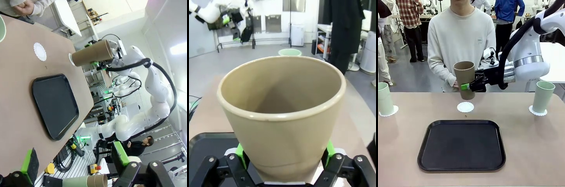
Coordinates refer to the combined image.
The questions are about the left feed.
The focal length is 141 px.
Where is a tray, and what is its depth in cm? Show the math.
Pixel: (55, 106)
Endpoints: (45, 76), (66, 131)
Apparent span = sqrt((66 - 45)^2 + (131 - 76)^2) = 59 px
Actual span ≈ 26.5 cm
Distance from the camera = focal length * actual span / apparent span = 141 * 26.5 / 59 = 63.3 cm
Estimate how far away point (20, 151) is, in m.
0.368
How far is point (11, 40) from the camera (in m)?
0.462
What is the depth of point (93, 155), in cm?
120.7
